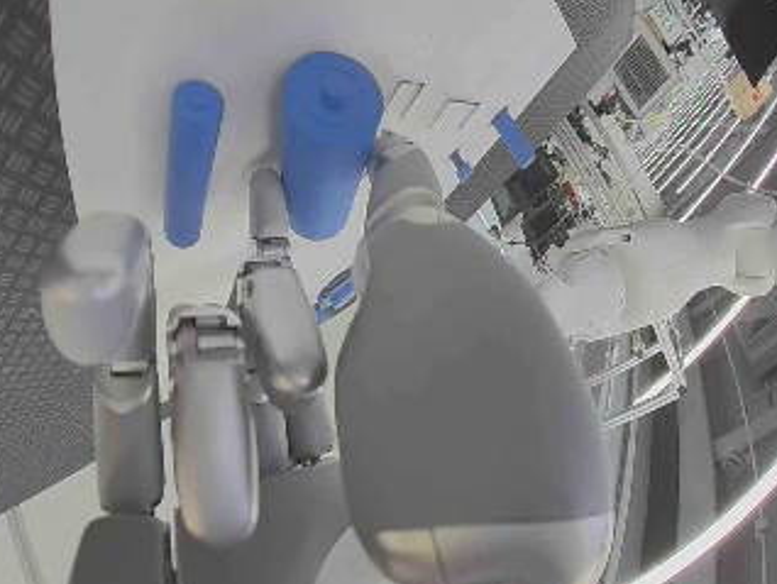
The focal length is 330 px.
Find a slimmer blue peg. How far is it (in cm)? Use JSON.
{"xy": [191, 160], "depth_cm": 8.4}
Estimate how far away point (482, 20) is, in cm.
13.9
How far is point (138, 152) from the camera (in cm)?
8.5
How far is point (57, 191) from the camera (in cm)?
7.9
